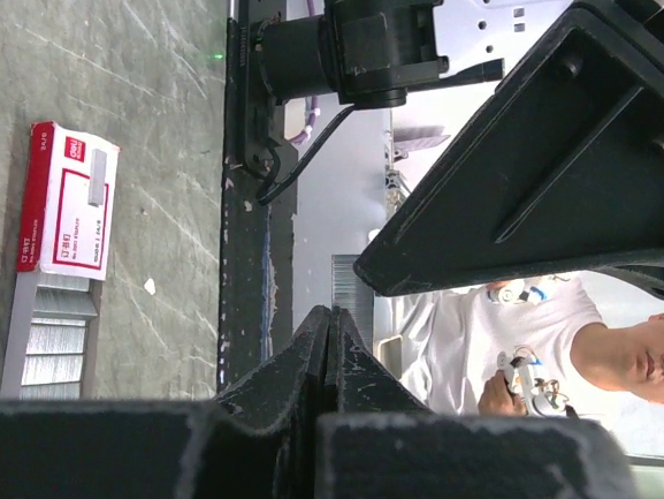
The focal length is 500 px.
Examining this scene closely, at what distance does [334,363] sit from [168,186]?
0.825ft

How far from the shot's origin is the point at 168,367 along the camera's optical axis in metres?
0.309

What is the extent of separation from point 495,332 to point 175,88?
3.314ft

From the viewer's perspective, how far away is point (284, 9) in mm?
472

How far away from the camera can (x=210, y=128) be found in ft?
1.201

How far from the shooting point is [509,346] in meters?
1.139

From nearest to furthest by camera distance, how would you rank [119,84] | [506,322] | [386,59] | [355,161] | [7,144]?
[7,144] → [119,84] → [386,59] → [355,161] → [506,322]

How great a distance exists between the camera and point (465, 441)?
0.106 ft

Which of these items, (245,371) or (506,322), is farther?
(506,322)

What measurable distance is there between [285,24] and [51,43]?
206mm

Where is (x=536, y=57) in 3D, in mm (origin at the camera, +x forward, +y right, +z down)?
(117, 49, -46)

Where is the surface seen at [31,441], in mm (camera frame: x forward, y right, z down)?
(33, -20, 13)

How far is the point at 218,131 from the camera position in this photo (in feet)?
1.236

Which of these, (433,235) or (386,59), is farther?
(386,59)

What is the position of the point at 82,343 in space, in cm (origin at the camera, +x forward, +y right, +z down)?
(24.2, -12.0, 4.5)

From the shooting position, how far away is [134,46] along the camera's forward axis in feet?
0.970

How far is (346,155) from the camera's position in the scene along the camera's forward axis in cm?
66.9

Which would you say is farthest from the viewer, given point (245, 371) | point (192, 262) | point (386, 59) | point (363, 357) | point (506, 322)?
point (506, 322)

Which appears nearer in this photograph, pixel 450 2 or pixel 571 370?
pixel 450 2

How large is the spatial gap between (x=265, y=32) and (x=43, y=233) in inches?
10.47

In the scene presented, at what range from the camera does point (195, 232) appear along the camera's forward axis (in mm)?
344

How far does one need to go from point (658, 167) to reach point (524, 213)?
3.8 centimetres

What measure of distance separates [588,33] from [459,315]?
112.8 cm
